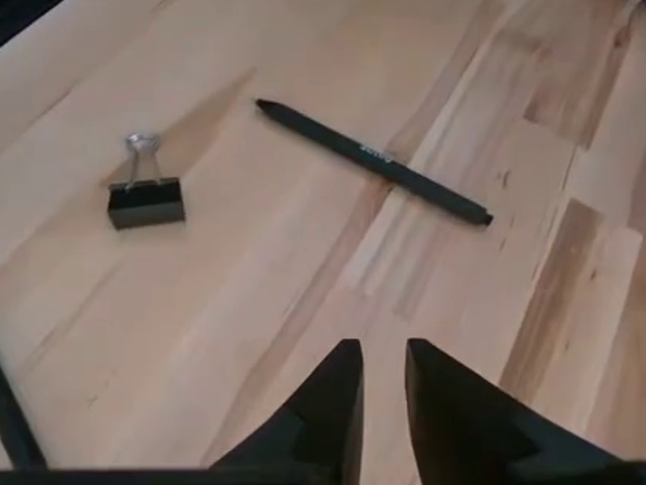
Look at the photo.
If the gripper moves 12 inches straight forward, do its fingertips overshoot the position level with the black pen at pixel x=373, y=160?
yes
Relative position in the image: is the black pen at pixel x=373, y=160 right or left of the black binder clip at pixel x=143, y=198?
right
